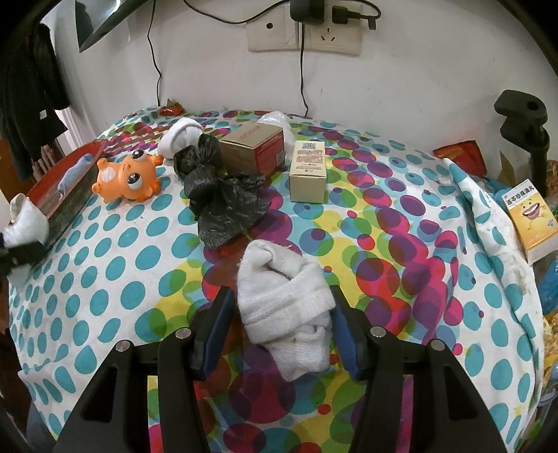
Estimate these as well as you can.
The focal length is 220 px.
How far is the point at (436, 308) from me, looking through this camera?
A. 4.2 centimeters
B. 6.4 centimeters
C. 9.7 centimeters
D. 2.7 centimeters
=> C.
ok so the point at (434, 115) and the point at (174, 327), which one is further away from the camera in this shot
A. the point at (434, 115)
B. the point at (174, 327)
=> A.
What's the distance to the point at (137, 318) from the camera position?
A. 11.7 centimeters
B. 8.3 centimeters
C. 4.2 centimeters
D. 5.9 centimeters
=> A.
